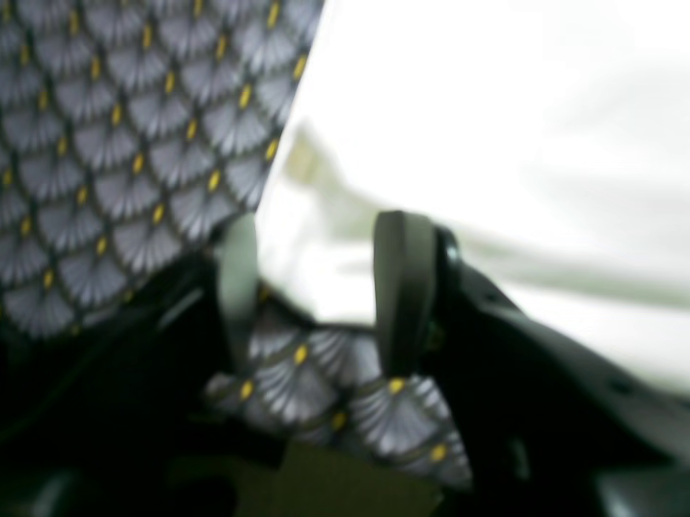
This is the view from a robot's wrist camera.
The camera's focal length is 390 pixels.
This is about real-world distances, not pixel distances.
need distance pixel column 100, row 367 to pixel column 37, row 252
Answer: About 150 millimeters.
Is pixel column 100, row 367 more in the foreground than pixel column 411, row 446?
Answer: Yes.
Distance of pixel column 648, row 21 from the lens?
Answer: About 173 millimeters.
